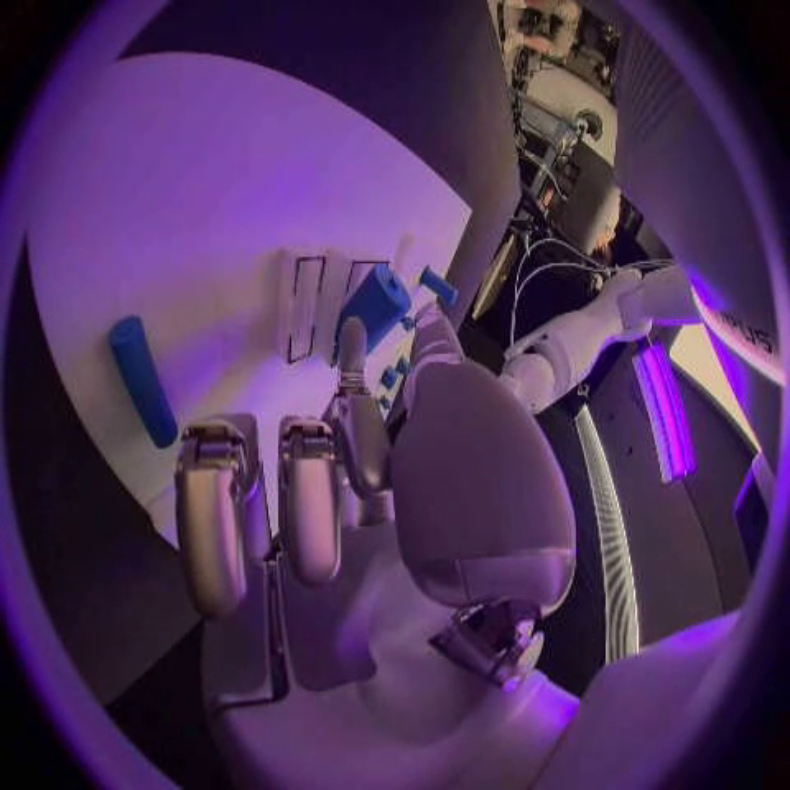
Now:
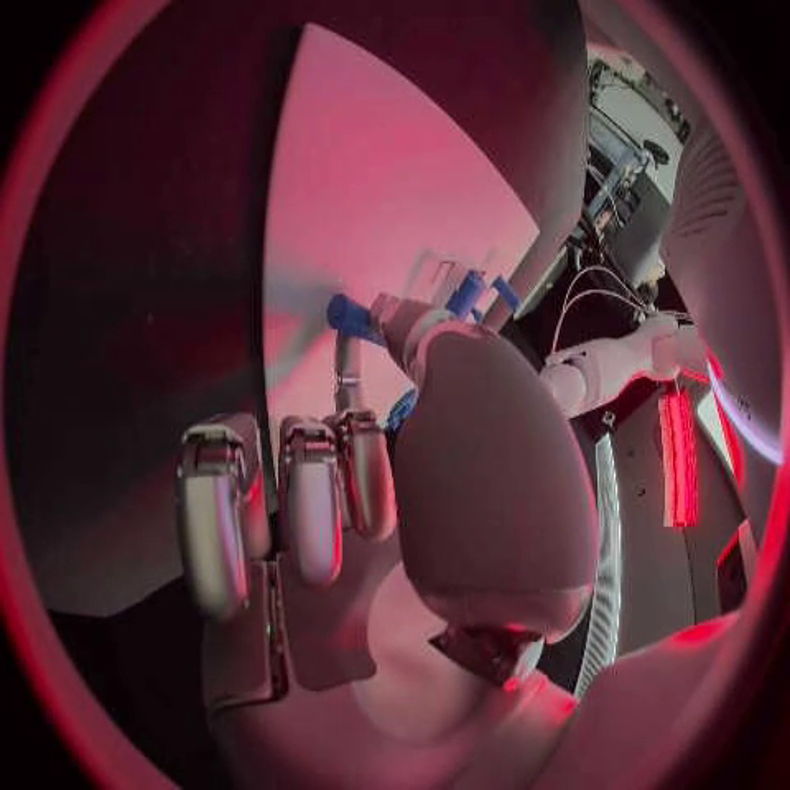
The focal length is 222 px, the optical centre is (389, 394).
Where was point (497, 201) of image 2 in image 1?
[389, 165]
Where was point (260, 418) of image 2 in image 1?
[140, 511]
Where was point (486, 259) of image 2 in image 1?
[400, 247]
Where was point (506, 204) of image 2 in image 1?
[406, 170]
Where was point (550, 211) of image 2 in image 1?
[480, 184]
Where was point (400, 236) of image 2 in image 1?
[220, 244]
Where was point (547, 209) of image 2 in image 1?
[475, 182]
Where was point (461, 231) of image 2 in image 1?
[336, 214]
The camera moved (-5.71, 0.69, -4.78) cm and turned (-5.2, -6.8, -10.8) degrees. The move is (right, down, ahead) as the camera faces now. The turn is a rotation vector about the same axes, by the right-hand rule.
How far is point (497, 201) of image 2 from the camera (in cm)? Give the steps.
Same point in image 1: (389, 165)
Lens distortion: too large to triangulate
Depth by eye: about 15.0 cm
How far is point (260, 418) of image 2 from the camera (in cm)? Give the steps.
Same point in image 1: (140, 511)
Lens distortion: too large to triangulate
Depth by eye: about 14.7 cm
